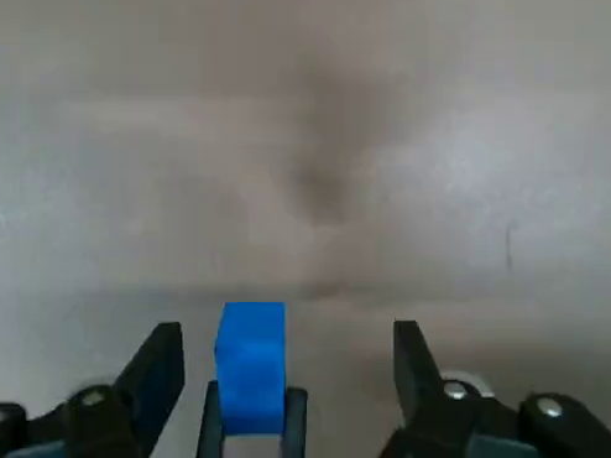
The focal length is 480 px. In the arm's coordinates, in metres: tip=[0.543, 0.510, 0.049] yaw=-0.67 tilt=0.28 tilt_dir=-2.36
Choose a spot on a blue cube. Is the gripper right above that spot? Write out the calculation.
Blue cube: at (251, 360)
Spot straight below the gripper: (292, 333)
Gap right in the image ≈ -0.009 m
Gap up in the image ≈ 0.008 m (as if seen from straight overhead; perspective puts the point's pixel below the landing spot)
Image right, in the arm's axes = (cos(yaw), sin(yaw)) = (cos(-0.67), sin(-0.67)) = (0.784, -0.621)
Image up, in the arm's axes = (-sin(yaw), cos(yaw)) = (0.621, 0.784)
Move = gap right · image right + gap up · image up = -0.009 · (0.784, -0.621) + 0.008 · (0.621, 0.784) = (-0.002, 0.012) m
Goal = tip + move = (0.543, 0.510) + (-0.002, 0.012) = (0.541, 0.522) m
Distance to move = √((-0.002)² + 0.012²) = 0.012 m
Lined up (within 0.02 m)? 0.012 < 0.02, so yes
